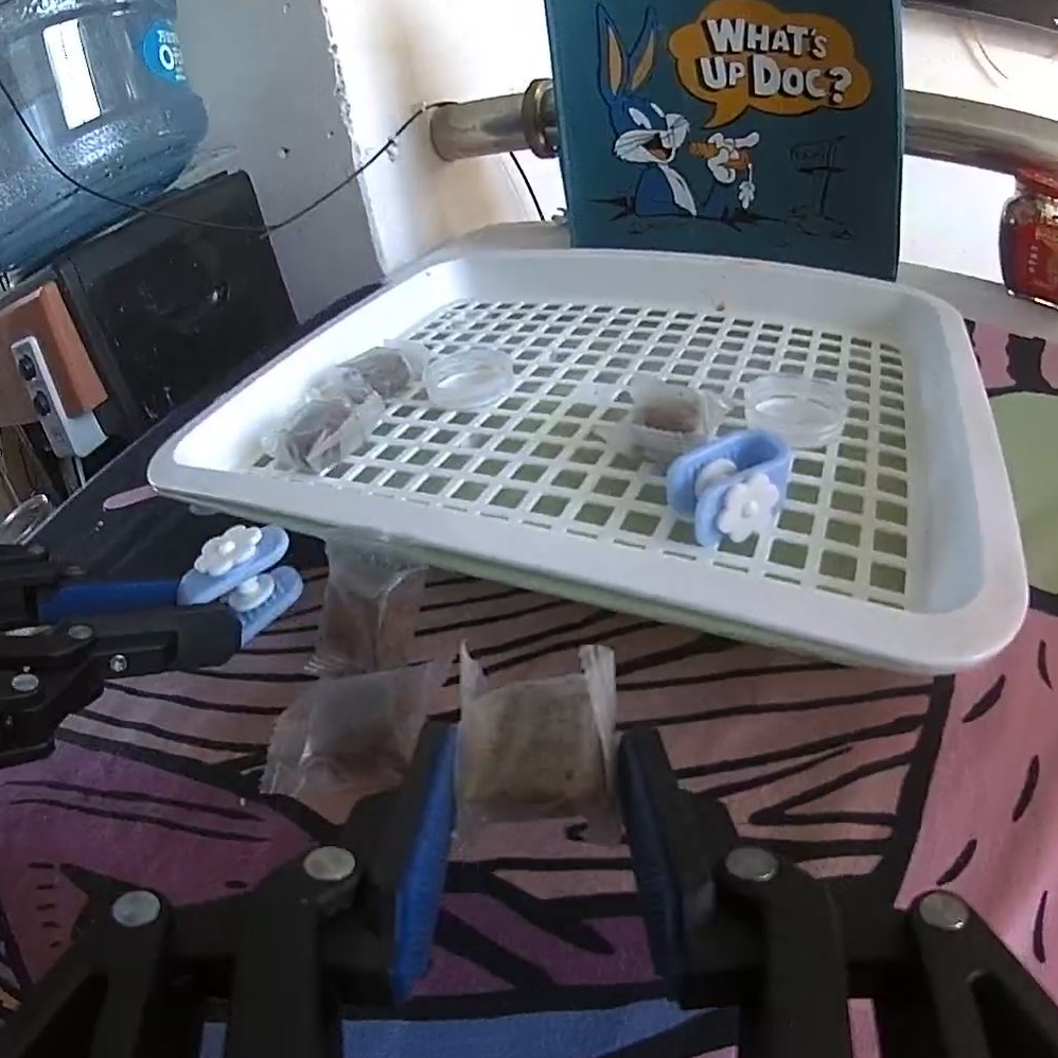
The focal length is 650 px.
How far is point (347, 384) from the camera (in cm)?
27.5
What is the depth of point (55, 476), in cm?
51.7
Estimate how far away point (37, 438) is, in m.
0.45
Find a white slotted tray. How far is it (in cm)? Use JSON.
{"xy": [893, 561], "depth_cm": 17.5}
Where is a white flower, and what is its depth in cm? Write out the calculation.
Pixel: (751, 499)
Edge pixels: (734, 542), (762, 472)
Size in pixels = √((762 − 734)² + (542 − 472)²) = 75 px
Actual size ≈ 2.2 cm
Depth = focal length × actual size / size in pixels = 650 × 2.2 / 75 = 19.1 cm
